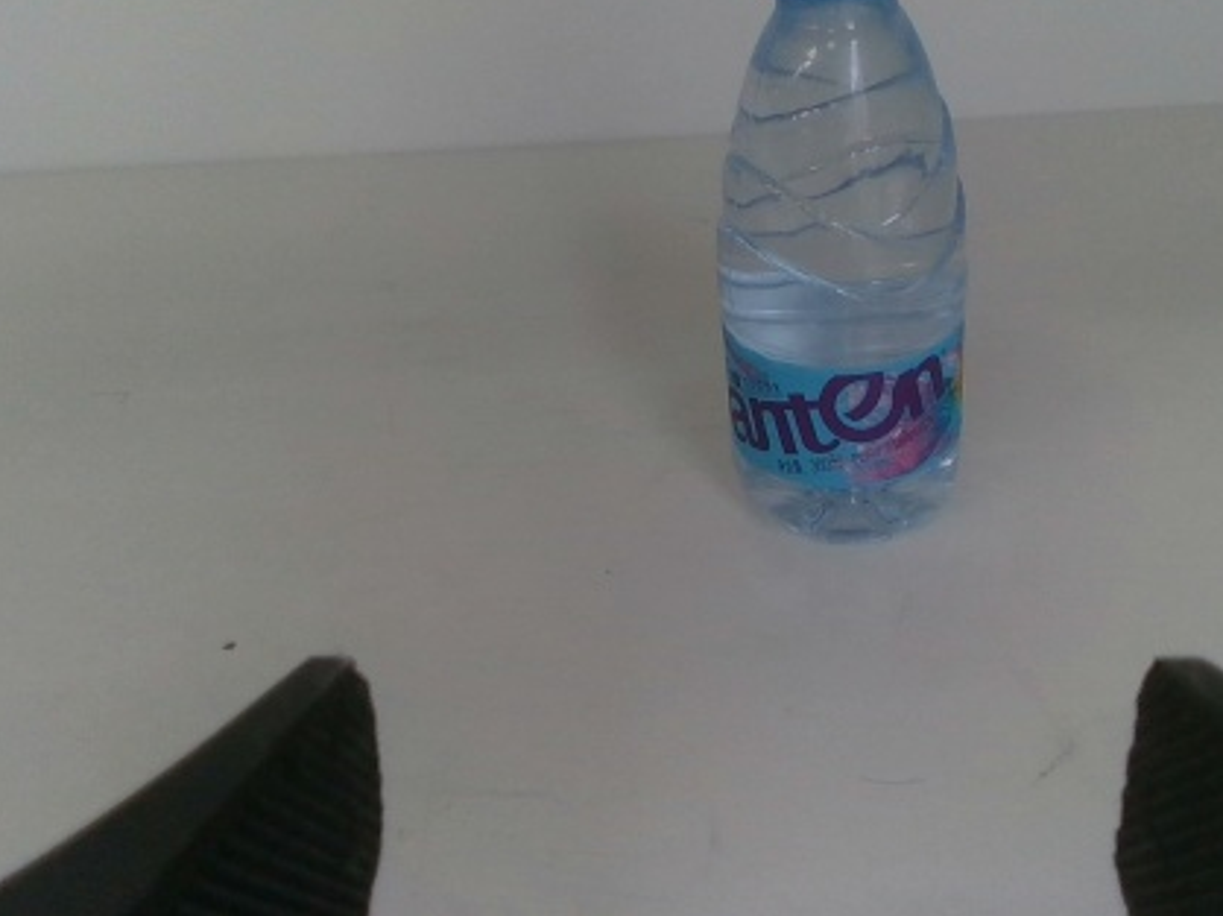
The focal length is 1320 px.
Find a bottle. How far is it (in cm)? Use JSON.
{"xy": [844, 197], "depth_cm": 30.8}
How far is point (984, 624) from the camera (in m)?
0.34
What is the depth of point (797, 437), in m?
0.35
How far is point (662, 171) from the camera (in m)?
0.60
